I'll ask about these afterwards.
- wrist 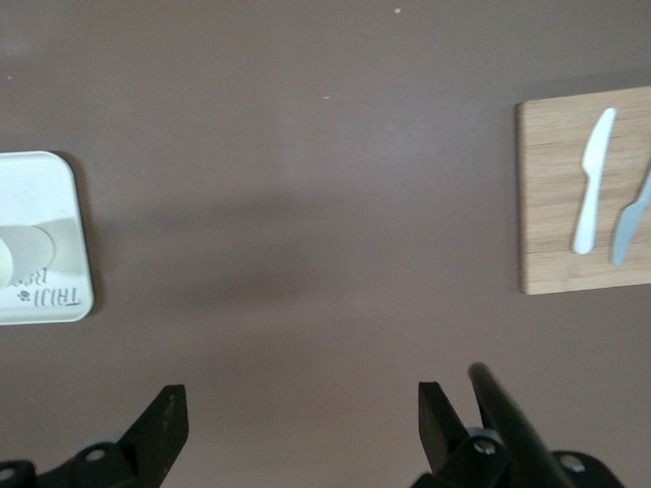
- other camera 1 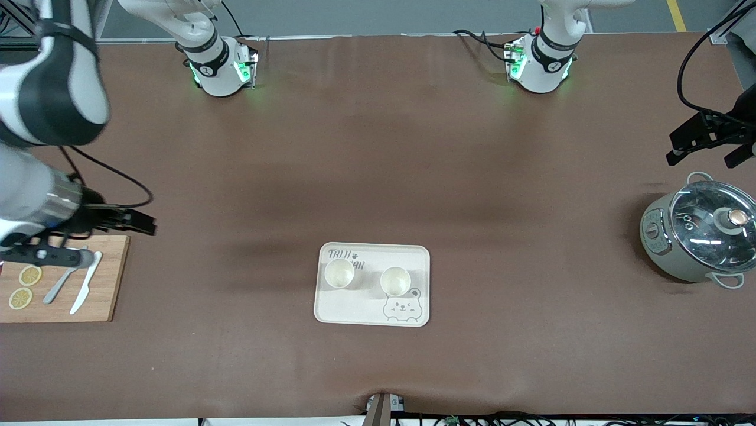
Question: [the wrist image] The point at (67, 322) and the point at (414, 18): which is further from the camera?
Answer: The point at (67, 322)

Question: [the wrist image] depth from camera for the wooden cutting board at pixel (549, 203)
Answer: 477 millimeters

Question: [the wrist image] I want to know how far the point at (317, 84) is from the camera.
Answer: 471 millimeters

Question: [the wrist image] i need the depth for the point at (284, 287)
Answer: 515 millimeters

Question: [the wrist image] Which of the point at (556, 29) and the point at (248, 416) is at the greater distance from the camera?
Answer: The point at (248, 416)

